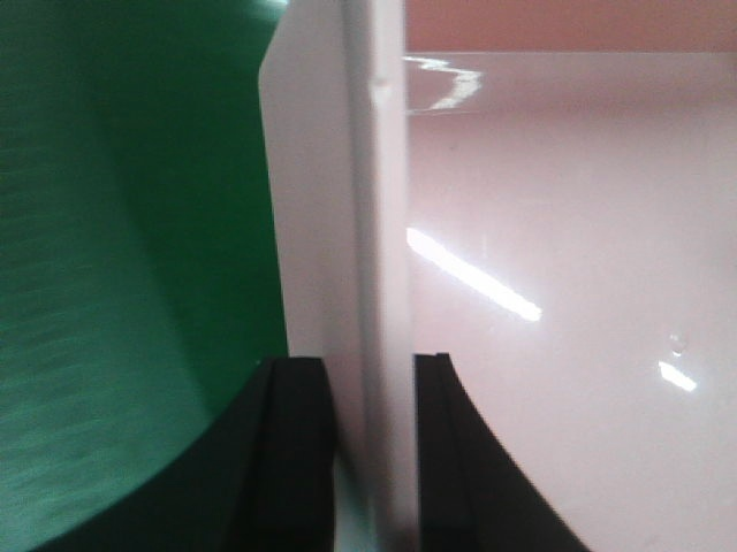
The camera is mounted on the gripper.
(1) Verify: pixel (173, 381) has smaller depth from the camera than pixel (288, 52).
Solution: no
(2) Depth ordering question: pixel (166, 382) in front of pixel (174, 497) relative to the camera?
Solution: no
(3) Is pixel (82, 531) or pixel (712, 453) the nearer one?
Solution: pixel (82, 531)
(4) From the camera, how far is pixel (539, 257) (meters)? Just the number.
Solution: 0.234
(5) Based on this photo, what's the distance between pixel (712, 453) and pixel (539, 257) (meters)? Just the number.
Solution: 0.107
